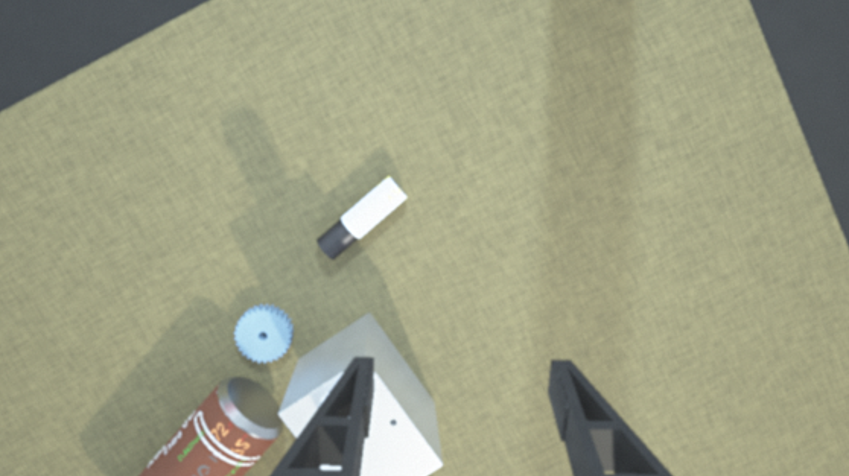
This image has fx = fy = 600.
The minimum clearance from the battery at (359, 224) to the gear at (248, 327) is 5 cm.
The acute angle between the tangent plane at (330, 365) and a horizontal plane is 90°.
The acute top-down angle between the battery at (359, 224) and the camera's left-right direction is 41°.
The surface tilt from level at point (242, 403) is 89°.
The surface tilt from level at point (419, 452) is 1°.
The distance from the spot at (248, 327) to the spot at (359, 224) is 11 cm.
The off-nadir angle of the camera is 13°.
